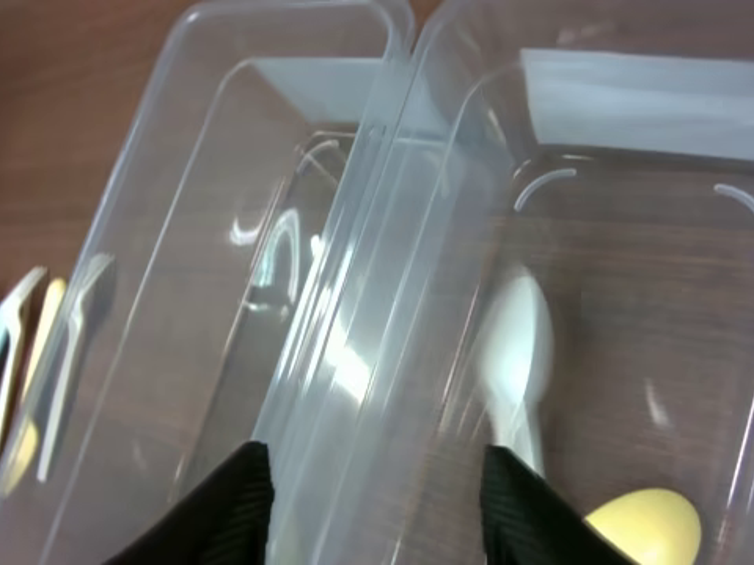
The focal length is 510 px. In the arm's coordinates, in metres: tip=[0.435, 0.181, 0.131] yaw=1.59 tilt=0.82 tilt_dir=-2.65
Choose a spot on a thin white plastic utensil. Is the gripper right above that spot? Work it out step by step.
Thin white plastic utensil: pixel (514, 344)
Where the gripper would land: (521, 446)
Gap right in the picture ≈ 0.002 m
Gap up in the picture ≈ 0.043 m
Picture right, in the arm's axes = (cos(yaw), sin(yaw)) = (cos(1.59), sin(1.59)) = (-0.019, 1.000)
Picture up, in the arm's axes = (-sin(yaw), cos(yaw)) = (-1.000, -0.019)
Move = gap right · picture right + gap up · picture up = 0.002 · (-0.019, 1.000) + 0.043 · (-1.000, -0.019) = (-0.043, 0.001) m
Target = tip + move = (0.435, 0.181) + (-0.043, 0.001) = (0.392, 0.182) m
Distance to move = √((-0.043)² + 0.001²) = 0.043 m
Lined up (within 0.02 m)? 0.043 ≥ 0.02, so no
